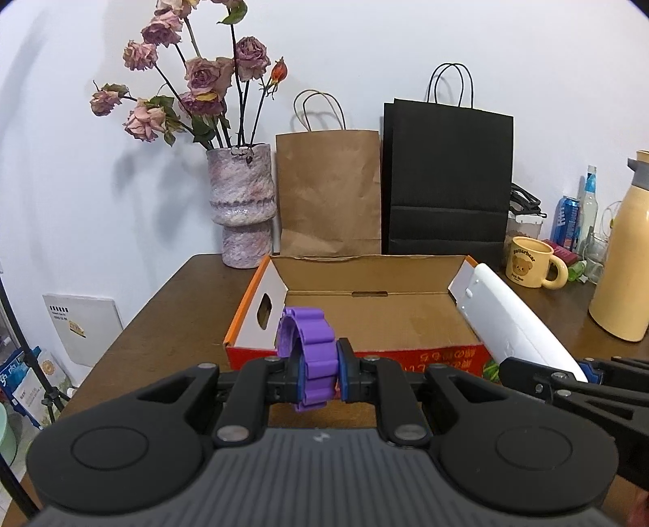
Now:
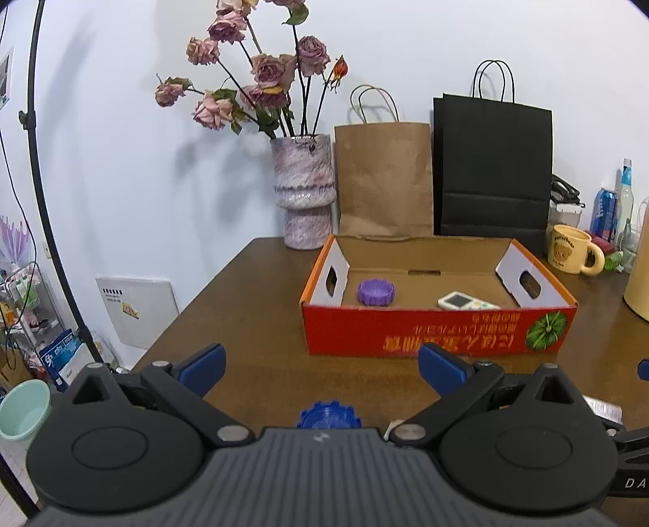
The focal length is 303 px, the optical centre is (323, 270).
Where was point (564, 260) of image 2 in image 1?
[524, 274]
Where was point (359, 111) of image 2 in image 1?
[303, 118]
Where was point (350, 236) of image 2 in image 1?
[287, 257]
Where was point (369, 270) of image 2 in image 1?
[309, 293]
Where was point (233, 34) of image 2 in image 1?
[167, 36]
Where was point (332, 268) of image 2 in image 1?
[265, 296]
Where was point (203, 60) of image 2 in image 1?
[140, 65]
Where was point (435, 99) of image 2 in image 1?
[386, 105]
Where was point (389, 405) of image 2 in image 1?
hidden
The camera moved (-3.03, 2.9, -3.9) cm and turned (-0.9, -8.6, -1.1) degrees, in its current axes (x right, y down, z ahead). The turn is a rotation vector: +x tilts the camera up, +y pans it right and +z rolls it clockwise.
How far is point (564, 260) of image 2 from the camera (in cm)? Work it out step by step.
In image 1: (524, 274)
Lens distortion: too large to triangulate
Depth by eye ~ 47.9 cm
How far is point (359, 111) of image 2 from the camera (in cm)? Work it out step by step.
In image 1: (303, 118)
Lens distortion: too large to triangulate
Depth by eye ~ 61.2 cm
